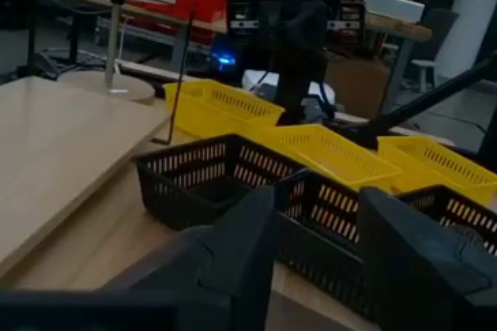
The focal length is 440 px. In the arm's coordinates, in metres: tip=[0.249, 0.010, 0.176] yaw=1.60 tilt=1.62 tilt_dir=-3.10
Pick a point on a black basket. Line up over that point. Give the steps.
Black basket: at (199, 176)
Spot straight below the gripper: below the picture
Error right in the picture: about -0.071 m
Error up in the picture: about 0.373 m
Picture right, in the arm's axes = (cos(yaw), sin(yaw)) = (cos(1.60), sin(1.60)) = (-0.029, 1.000)
Picture up, in the arm's axes = (-sin(yaw), cos(yaw)) = (-1.000, -0.029)
Move = error right * picture right + error up * picture up = -0.071 * (-0.029, 1.000) + 0.373 * (-1.000, -0.029) = (-0.371, -0.082) m
Goal = tip + move = (0.249, 0.010) + (-0.371, -0.082) = (-0.122, -0.072) m
Distance to move = sqrt((-0.371)^2 + (-0.082)^2) = 0.380 m
Already lined up (within 0.02 m)? 0.380 >= 0.02, so no
